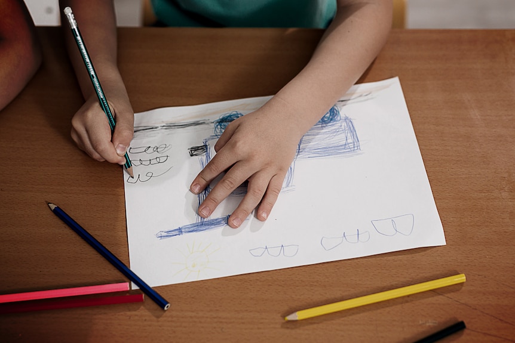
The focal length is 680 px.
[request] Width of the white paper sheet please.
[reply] I'd put it at 16.8 cm.
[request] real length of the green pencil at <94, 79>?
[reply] I'd put the green pencil at <94, 79> at 17.1 cm.
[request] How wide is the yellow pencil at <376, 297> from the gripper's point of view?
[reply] About 0.7 cm, judging by the image.
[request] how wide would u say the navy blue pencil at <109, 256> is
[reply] Just about 0.7 cm.
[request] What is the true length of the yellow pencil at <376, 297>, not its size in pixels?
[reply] About 16.4 cm, I think.
